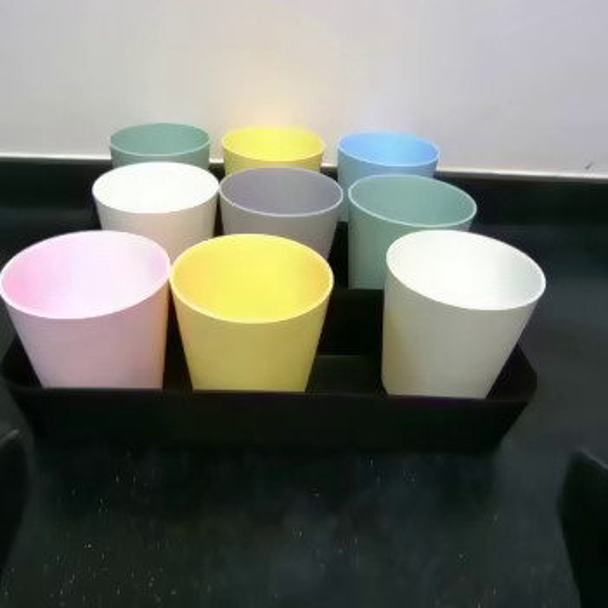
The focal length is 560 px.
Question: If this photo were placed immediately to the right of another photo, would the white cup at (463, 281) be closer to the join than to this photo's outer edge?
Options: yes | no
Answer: no

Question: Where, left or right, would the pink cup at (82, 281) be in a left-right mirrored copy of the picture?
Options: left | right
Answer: right

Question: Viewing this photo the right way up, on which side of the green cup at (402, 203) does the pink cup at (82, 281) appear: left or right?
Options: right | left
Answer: left

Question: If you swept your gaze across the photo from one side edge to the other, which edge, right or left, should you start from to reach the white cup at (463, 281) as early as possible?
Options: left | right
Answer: right

